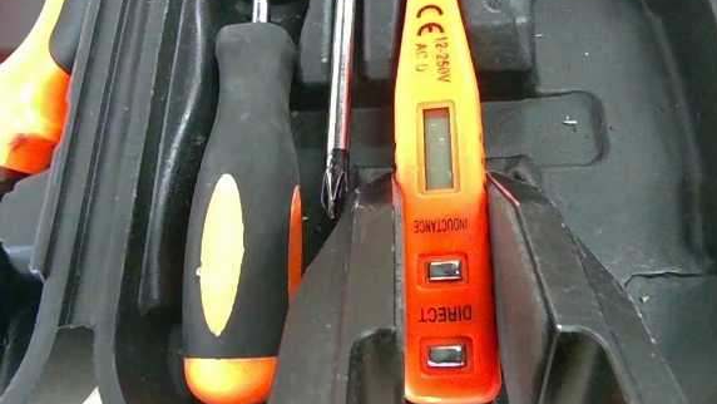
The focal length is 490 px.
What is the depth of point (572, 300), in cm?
6.3
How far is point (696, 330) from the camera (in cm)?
10.4
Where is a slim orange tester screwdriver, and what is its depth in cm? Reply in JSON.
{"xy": [440, 138], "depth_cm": 9.5}
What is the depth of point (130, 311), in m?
0.093
